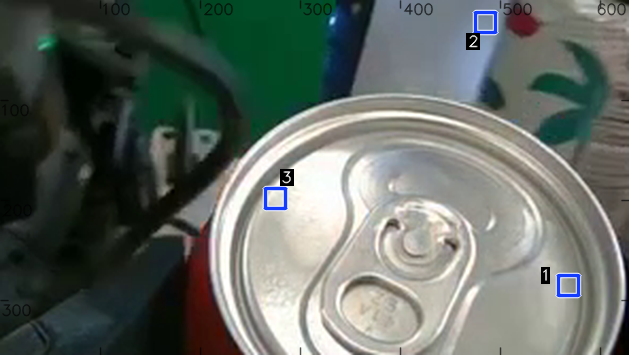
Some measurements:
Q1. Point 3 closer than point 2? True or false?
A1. True.

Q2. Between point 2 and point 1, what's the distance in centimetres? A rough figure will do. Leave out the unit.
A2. 296

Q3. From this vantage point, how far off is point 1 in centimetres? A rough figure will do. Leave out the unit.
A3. 9

